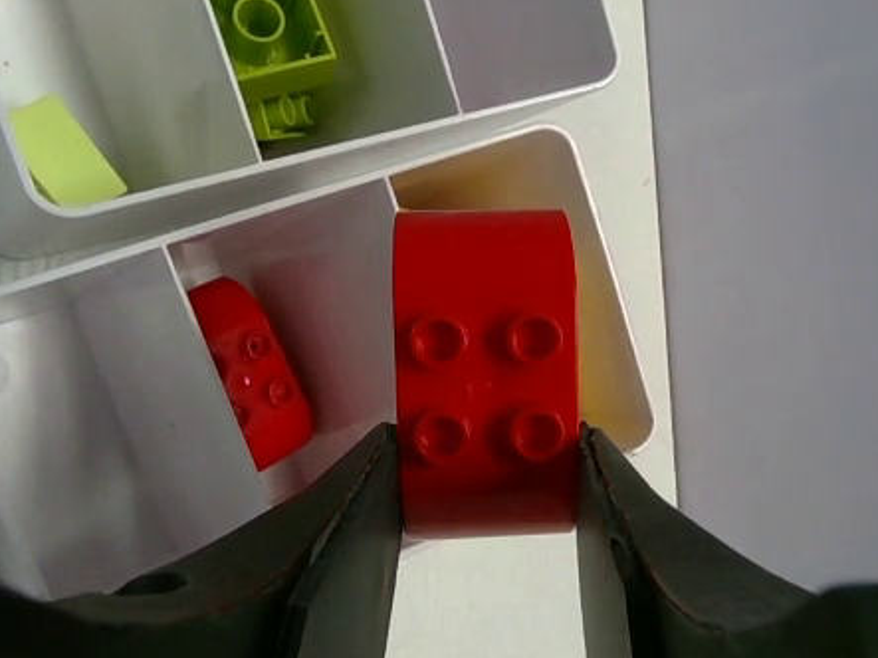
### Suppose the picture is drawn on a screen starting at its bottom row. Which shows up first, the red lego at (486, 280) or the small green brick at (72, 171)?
the red lego

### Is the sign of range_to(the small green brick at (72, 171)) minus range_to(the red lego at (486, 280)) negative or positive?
positive

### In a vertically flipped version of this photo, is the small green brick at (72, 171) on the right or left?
left

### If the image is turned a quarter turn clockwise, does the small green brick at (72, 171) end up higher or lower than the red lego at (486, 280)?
higher

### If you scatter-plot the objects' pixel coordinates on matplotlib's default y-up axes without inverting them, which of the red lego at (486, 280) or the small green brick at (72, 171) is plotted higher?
the red lego

